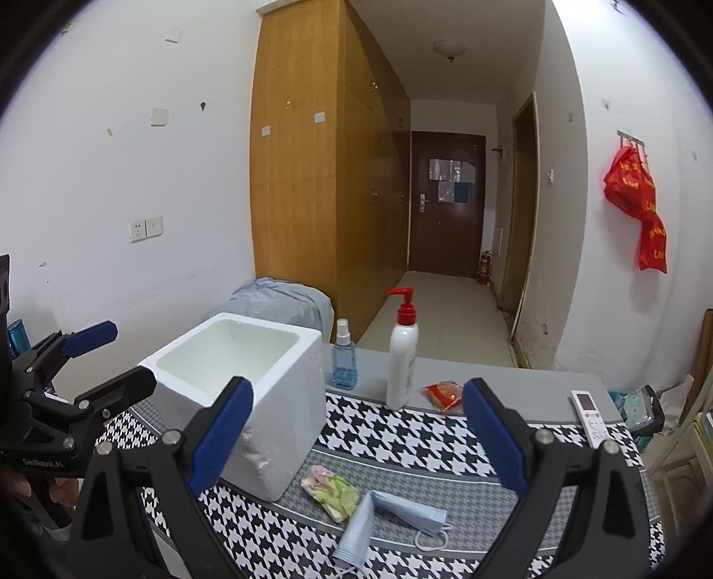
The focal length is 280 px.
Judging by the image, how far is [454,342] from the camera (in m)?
2.076

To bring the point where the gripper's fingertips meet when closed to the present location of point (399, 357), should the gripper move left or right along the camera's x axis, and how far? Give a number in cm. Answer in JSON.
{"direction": "right", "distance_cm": 6.1}

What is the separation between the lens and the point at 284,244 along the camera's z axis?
1.574 m

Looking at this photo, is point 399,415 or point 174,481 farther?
point 399,415

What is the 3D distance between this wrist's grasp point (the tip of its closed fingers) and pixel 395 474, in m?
0.261

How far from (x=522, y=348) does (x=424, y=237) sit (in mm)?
2369

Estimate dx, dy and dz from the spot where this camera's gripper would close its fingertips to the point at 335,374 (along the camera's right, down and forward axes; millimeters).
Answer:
(-39, 91, 345)

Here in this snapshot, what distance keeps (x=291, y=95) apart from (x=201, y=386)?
1588 millimetres

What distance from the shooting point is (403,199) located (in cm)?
327.9

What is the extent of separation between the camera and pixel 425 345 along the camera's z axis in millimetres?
2046

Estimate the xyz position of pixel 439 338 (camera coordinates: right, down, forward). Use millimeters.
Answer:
(668, 289, 2140)

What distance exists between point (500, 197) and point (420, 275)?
156.1cm

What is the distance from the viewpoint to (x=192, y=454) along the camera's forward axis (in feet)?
0.200

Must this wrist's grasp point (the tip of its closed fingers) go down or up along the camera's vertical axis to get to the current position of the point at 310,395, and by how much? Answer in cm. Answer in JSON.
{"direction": "down", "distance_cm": 8.0}

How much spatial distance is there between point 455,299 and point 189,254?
2.625 meters

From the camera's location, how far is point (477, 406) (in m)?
0.094

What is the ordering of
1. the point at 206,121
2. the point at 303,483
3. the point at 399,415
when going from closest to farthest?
the point at 303,483 < the point at 399,415 < the point at 206,121

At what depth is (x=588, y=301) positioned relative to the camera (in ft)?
3.238

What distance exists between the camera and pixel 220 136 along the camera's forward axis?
1.166 meters

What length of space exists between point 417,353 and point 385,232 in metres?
1.189

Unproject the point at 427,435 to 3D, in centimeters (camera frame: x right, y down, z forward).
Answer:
(10.5, 19.8, 36.6)

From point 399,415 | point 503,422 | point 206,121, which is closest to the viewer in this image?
point 503,422

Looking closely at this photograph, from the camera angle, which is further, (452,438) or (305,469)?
(452,438)

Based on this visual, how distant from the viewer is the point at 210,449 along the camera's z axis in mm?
69

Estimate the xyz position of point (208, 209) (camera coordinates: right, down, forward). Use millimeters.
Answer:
(-789, -497, 1237)

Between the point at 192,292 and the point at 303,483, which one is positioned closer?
the point at 303,483

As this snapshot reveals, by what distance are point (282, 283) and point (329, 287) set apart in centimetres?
30.4
